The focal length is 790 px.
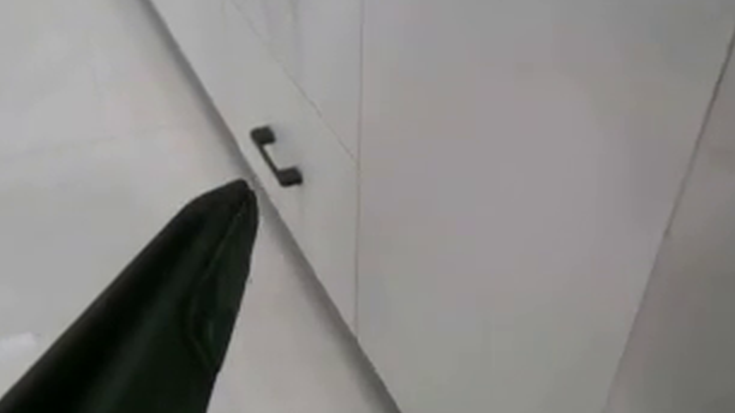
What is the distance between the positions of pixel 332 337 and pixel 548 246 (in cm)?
56.1

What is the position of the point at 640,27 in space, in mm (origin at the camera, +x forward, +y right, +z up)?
(304, 109, 72)

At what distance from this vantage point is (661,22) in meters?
0.293

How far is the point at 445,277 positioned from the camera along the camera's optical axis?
54.0 centimetres

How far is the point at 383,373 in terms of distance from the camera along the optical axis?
2.370 feet

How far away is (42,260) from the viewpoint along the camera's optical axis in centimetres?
104.0

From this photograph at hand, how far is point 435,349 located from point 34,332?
55.8 cm

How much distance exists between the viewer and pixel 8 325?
0.968 m

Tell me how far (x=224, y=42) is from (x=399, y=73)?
1.616 ft

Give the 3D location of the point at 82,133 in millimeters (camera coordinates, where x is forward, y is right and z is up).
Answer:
(1226, -401, 104)

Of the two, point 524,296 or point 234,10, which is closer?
point 524,296

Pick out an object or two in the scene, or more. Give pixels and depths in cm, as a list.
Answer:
- door (584, 226): 37.2 cm

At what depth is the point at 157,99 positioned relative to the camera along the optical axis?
128.3 cm

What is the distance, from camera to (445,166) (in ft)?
1.647

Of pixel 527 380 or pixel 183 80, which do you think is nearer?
pixel 527 380

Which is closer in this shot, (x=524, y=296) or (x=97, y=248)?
(x=524, y=296)

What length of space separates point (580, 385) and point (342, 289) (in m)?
0.403

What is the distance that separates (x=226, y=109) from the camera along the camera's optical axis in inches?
41.76
